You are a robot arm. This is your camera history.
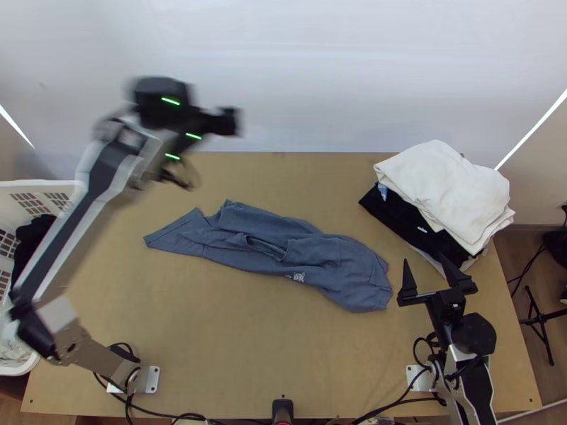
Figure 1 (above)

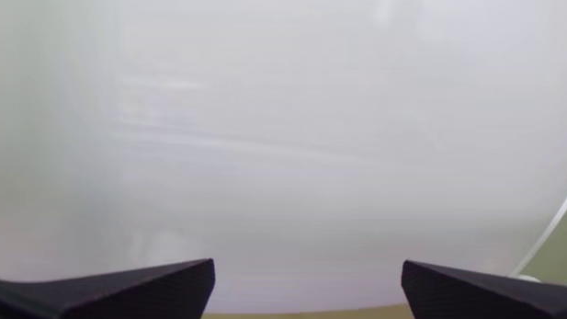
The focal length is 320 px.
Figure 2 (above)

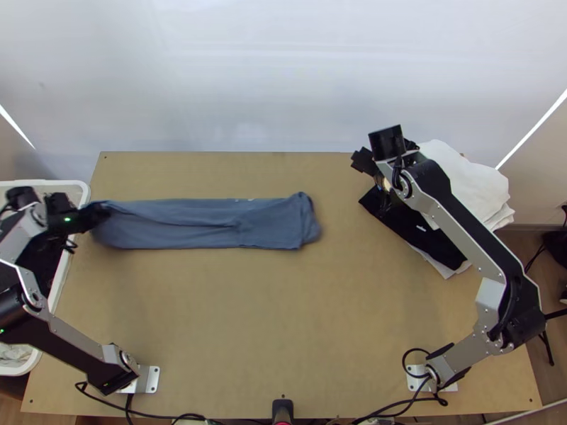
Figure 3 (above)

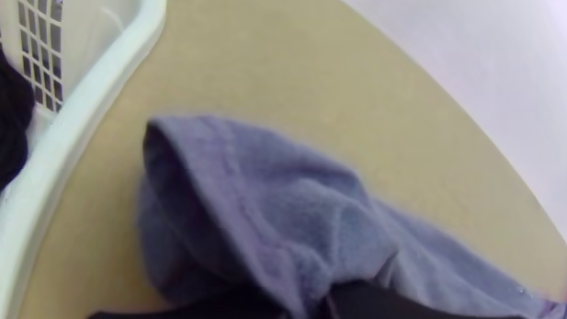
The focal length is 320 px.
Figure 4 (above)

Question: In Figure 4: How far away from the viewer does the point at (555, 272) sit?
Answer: 0.423 m

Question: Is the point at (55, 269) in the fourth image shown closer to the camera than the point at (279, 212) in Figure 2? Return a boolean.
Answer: true

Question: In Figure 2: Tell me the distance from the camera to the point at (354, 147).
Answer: 0.499 m

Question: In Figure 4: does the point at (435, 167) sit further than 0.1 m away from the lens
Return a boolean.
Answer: true

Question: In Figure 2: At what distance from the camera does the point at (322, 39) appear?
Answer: 0.407 m

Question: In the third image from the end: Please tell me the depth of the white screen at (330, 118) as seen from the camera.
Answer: 0.467 m

